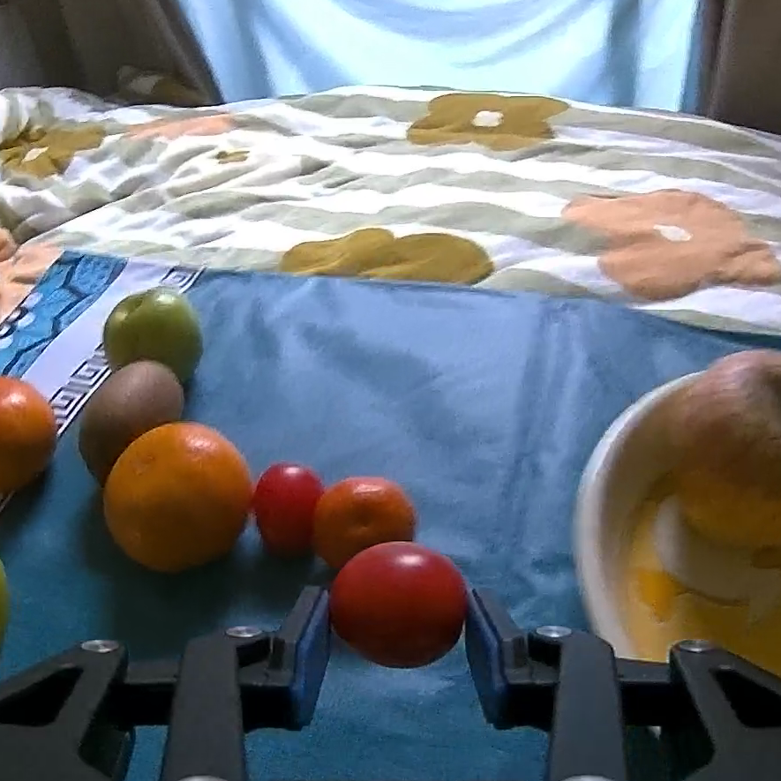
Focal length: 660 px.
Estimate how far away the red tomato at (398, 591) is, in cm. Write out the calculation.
Physical size ≈ 2.7 cm
Opposite edges: (398, 542), (398, 667)
Size in pixels = 667 - 542 = 125 px
Depth = focal length * physical size / size in pixels = 660 * 2.7 / 125 = 14.3 cm
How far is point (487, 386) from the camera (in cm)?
31.5
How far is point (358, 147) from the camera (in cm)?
105.2
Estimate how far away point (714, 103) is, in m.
1.162
